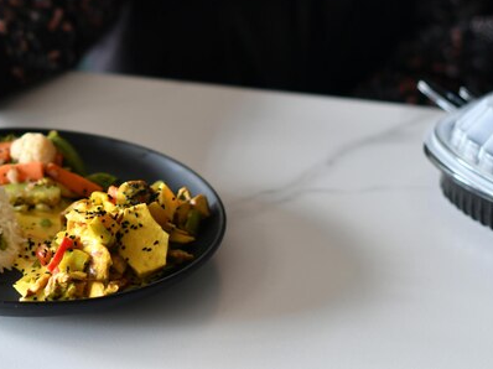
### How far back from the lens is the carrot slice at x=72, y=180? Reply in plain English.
Measured from the camera, the carrot slice at x=72, y=180 is 0.98 meters away.

